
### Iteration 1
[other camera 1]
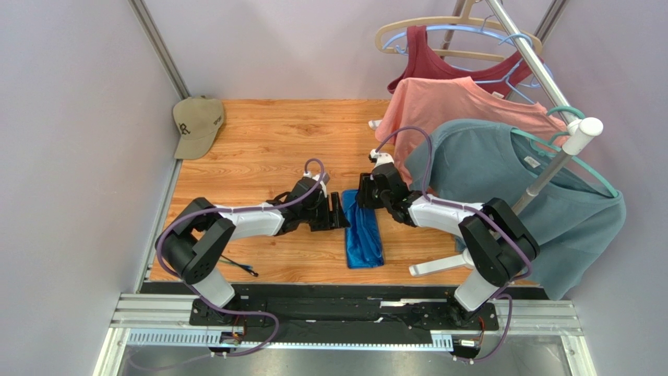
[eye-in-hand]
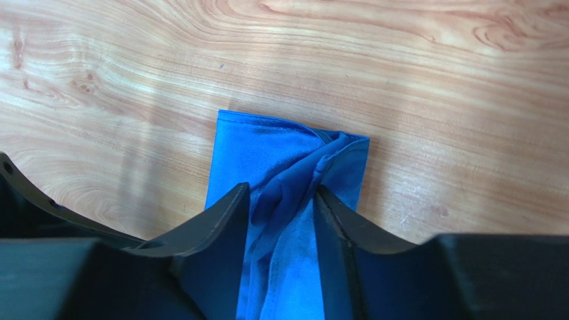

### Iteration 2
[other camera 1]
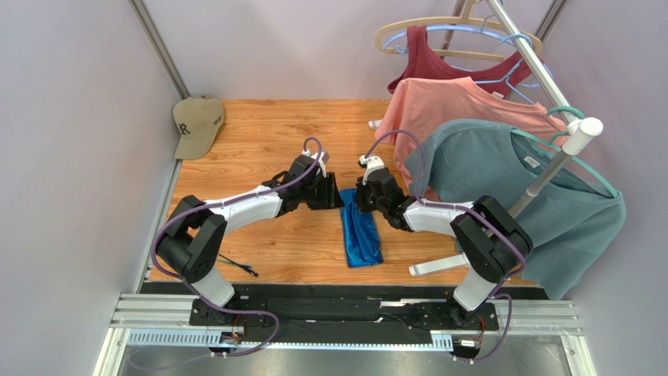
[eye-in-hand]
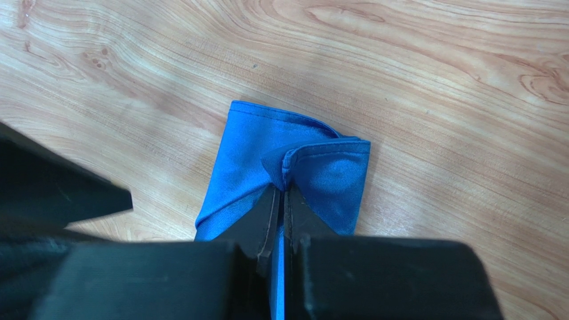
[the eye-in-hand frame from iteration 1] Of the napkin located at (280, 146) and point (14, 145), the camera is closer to the napkin located at (280, 146).
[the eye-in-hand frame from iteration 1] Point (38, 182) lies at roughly 26.2 cm from the camera.
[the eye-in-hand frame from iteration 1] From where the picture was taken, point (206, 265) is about 6.8 cm away.
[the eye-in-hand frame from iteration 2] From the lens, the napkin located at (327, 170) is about 15.8 cm away.
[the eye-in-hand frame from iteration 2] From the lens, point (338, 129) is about 17.4 cm away.
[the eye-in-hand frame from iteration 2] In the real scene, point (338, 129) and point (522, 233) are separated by 11.2 cm, point to point.
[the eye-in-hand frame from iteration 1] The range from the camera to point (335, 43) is 17.4 cm.
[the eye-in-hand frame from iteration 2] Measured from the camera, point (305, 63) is 18.1 cm away.
